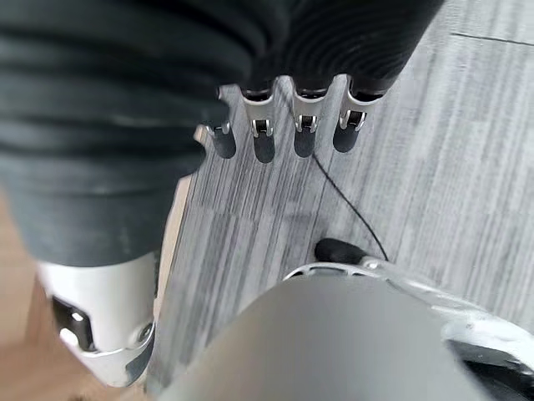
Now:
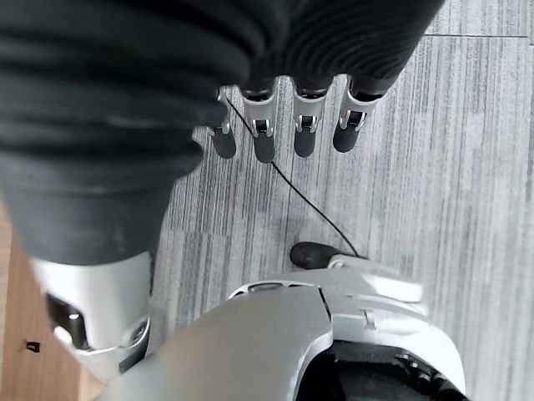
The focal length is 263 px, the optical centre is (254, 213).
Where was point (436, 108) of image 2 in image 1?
[496, 118]
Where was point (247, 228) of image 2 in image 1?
[275, 216]
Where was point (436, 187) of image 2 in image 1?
[482, 202]
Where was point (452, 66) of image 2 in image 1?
[522, 76]
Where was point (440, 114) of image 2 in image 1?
[499, 126]
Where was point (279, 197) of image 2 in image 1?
[313, 189]
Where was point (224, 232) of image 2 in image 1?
[253, 217]
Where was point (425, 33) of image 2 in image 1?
[496, 38]
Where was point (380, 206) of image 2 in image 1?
[417, 213]
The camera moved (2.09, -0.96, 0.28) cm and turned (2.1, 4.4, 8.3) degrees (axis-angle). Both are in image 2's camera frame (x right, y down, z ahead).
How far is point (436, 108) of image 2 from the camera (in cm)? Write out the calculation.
Same point in image 1: (496, 118)
Lens distortion: small
Without the rotation = (496, 118) rotated by (-2.1, -4.4, -8.3) degrees = (444, 104)
Parallax in x = 444 - 436 = 8 px, too small to triangulate
Estimated depth ≈ 55.9 cm
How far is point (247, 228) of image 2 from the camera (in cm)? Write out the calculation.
Same point in image 1: (275, 216)
Lens distortion: small
Without the rotation = (275, 216) rotated by (-2.1, -4.4, -8.3) degrees = (256, 224)
Parallax in x = 256 - 247 = 9 px, too small to triangulate
Estimated depth ≈ 62.0 cm
